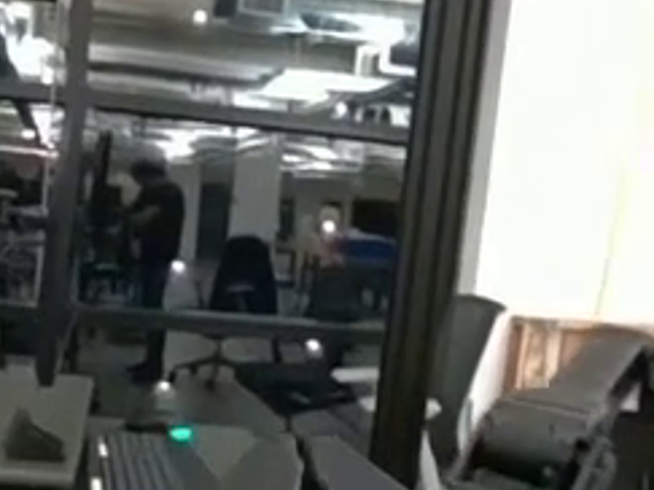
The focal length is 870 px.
Prompt: how much further is the spot at pixel <353, 4> than the spot at pixel <286, 483> from the cam
Response: approx. 3.708 metres

Prompt: Tell me the distance from the viewpoint to the spot at pixel <343, 246>.
Response: approx. 3.859 metres

Prompt: Find the depth of the spot at pixel <6, 472>.
Response: approx. 1.065 metres

Prompt: Would the spot at pixel <386, 380> be more than 1.5 metres from the camera in this shot?
Response: no

Prompt: How far is the spot at pixel <423, 378> from me, looking through this camera?
Response: approx. 0.738 metres

Prompt: Is the spot at pixel <117, 232> more distant from the camera than 5 metres?
Response: no

